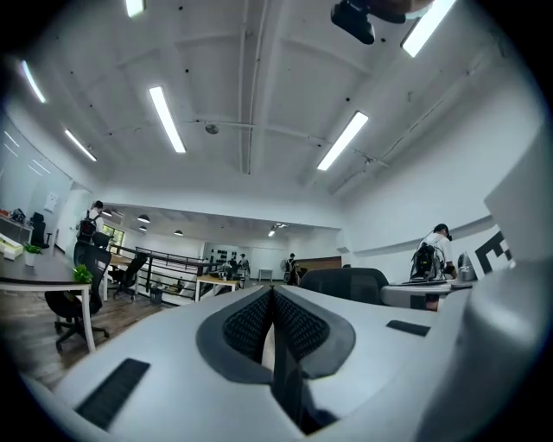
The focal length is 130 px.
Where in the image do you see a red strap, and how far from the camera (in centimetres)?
Red strap not visible
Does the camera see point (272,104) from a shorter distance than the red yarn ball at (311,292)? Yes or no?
Not visible
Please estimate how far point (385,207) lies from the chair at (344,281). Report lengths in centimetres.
290 centimetres
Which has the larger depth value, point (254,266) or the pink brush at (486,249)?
No pink brush in view
